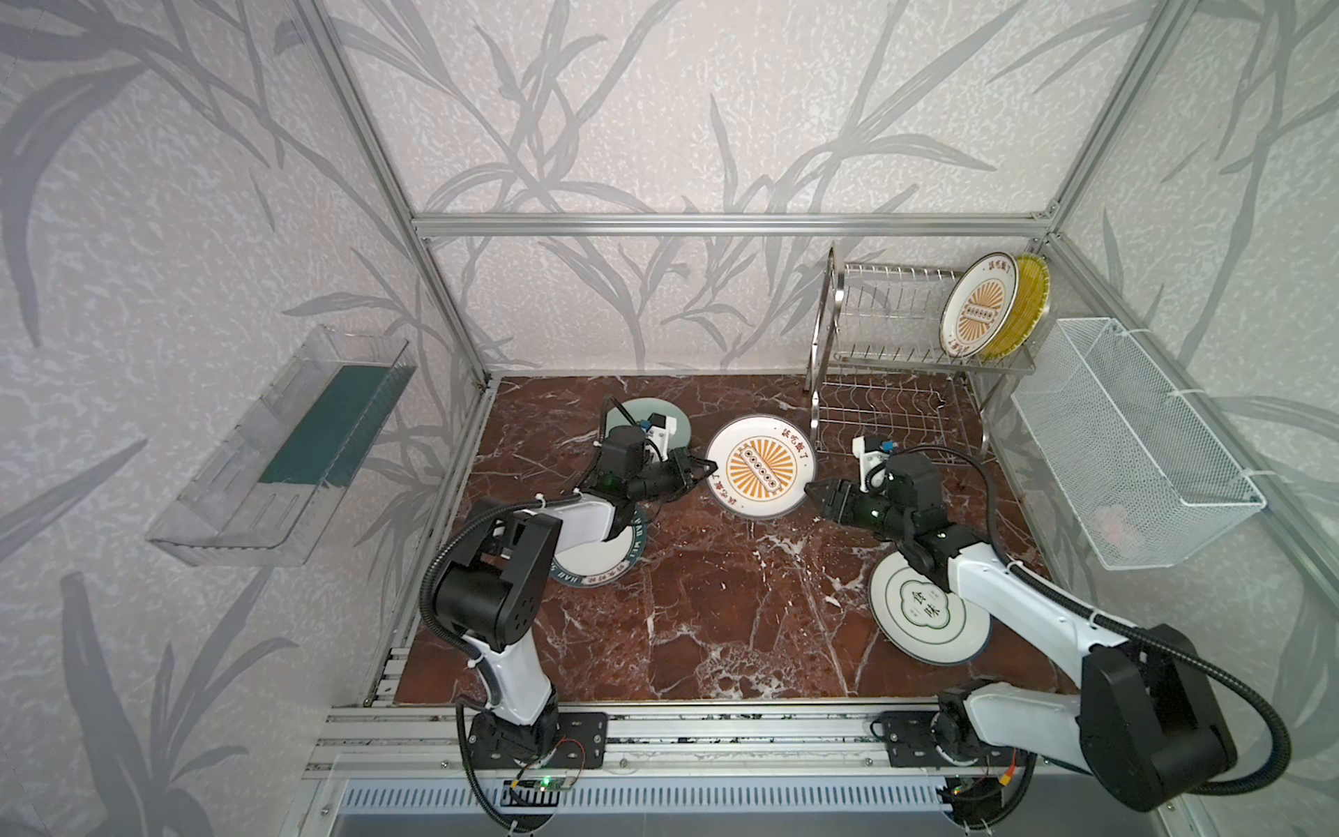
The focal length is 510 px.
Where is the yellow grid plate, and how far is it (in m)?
(1034, 282), 0.807 m
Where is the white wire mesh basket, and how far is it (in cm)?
(1167, 497), 61.2 cm
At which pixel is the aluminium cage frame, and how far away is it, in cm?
(422, 226), 96.1 cm
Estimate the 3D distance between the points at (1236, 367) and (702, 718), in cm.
87.0
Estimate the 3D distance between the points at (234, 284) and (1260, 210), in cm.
126.4
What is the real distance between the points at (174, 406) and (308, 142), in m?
0.43
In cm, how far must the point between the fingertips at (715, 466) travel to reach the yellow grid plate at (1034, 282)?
59.1
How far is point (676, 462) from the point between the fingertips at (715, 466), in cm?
11.0
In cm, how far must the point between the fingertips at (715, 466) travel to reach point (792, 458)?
13.8
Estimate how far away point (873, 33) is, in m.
0.76
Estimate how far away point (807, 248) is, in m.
1.04
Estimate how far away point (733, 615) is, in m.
0.88
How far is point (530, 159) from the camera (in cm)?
89.5
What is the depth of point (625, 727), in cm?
77.3
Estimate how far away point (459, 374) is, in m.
1.20
